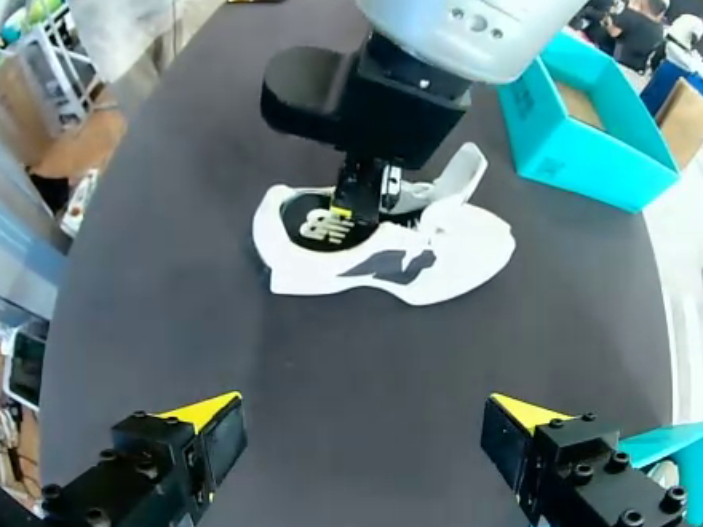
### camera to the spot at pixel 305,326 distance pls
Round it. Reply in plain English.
35cm.

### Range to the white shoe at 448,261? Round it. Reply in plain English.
I'd estimate 34cm.

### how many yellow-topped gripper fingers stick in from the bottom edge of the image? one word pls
Two

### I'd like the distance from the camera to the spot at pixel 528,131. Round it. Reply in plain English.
It's 44cm away.

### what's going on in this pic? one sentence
A robot arm is reaching into a white shoe on a dark gray table, with a teal box nearby and black and yellow gripper fingers in the foreground.

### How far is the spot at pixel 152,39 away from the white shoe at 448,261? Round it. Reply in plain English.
My estimate is 104cm.

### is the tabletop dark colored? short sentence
Yes, the tabletop is dark gray.

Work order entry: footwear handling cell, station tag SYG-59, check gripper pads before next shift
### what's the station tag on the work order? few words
Station tag SYG-59

